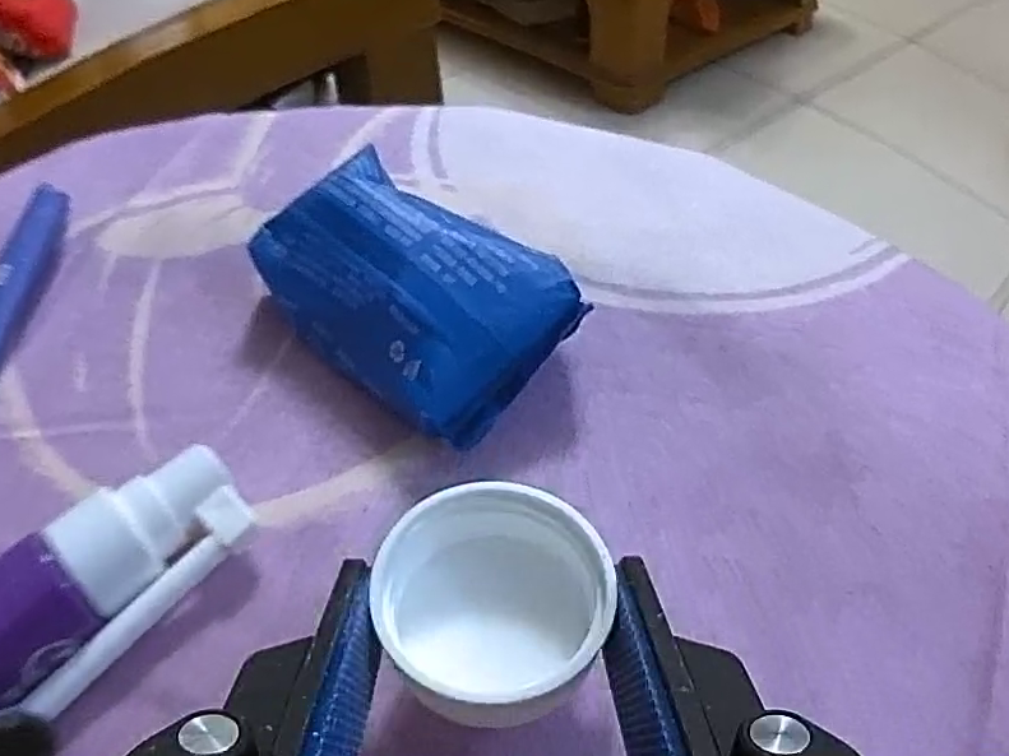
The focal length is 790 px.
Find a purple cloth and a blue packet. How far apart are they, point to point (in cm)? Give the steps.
Purple cloth: at (855, 482), depth ≈ 14.6 cm
Blue packet: at (422, 304), depth ≈ 15.8 cm
Offset across the image ≈ 9.4 cm
Depth offset = 15.8 - 14.6 = 1.2 cm
Distance = √(offset across the image² + depth offset²) = √(9.4² + 1.2²) = 9.5 cm
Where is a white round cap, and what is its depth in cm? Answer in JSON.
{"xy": [493, 585], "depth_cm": 11.8}
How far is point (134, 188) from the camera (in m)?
0.231
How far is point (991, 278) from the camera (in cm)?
122.0
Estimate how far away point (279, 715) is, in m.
0.082
